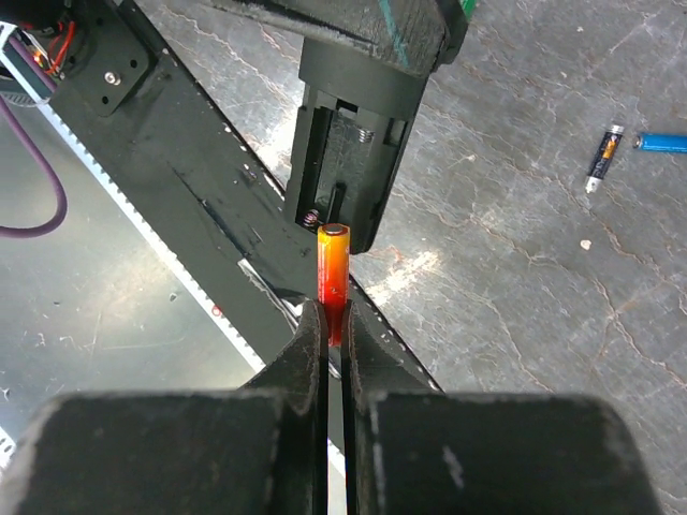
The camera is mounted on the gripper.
Q1. Find the depth of the surface at (x=311, y=350).
A1. Looking through the camera, the surface at (x=311, y=350) is about 10.0 cm away.

Q2. Guess how far the surface at (x=57, y=144) is from the lens.
A2. Seen from the camera, the surface at (x=57, y=144) lies at a depth of 36.6 cm.

Q3. How far does the camera sit from the surface at (x=122, y=127)?
A3. The distance between the lens and the surface at (x=122, y=127) is 34.4 cm.

Q4. Next, the distance between the surface at (x=311, y=350) and the surface at (x=199, y=291).
A4. A straight line from the surface at (x=311, y=350) to the surface at (x=199, y=291) would be 29.7 cm long.

